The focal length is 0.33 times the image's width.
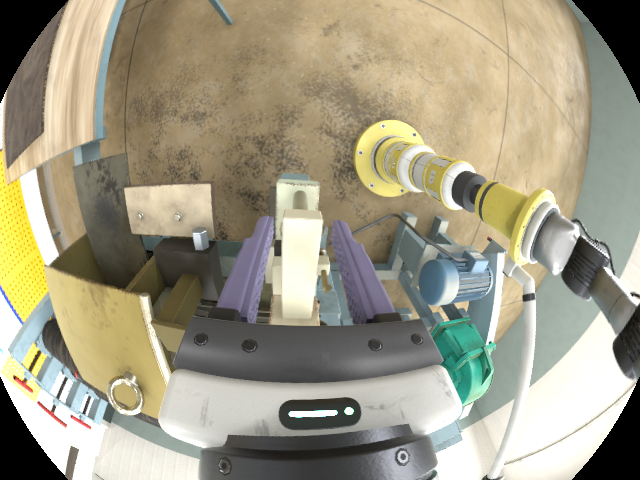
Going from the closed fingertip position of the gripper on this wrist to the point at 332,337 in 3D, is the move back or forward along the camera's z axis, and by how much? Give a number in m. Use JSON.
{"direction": "back", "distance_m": 0.109}

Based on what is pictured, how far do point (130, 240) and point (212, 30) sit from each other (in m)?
1.145

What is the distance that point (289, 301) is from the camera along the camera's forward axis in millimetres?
221

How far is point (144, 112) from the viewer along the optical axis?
0.736 metres

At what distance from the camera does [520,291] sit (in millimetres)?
1923

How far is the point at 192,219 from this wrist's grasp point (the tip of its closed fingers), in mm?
193

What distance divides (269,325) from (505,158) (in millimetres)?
1823

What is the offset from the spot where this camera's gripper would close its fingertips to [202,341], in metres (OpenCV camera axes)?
(-0.020, 0.039, -0.118)

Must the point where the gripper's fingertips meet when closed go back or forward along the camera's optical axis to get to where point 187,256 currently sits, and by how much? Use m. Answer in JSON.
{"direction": "forward", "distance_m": 0.084}

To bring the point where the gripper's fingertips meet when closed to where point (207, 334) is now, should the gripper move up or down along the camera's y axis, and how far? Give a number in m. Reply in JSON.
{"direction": "down", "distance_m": 0.038}

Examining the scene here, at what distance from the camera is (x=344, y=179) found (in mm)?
1075

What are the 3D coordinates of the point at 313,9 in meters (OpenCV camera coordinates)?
(-0.033, -1.165, 0.592)

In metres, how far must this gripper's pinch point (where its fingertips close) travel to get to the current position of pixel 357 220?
1.061

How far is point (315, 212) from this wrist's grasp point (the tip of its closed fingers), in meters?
0.030

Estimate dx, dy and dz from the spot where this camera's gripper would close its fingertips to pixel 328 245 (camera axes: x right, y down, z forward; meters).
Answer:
(0.065, 0.043, 1.095)

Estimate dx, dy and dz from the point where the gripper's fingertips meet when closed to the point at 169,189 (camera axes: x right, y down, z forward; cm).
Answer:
(-19.9, -6.1, 7.0)

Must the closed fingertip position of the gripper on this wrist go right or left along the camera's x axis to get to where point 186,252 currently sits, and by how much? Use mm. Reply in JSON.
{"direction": "left", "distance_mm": 171}

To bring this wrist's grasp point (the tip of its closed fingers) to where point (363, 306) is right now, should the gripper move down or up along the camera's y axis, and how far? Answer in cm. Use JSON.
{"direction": "down", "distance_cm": 3.8}

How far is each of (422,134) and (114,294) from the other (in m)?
1.336

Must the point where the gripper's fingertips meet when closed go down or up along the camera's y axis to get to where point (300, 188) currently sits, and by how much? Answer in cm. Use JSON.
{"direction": "up", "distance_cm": 6.7}
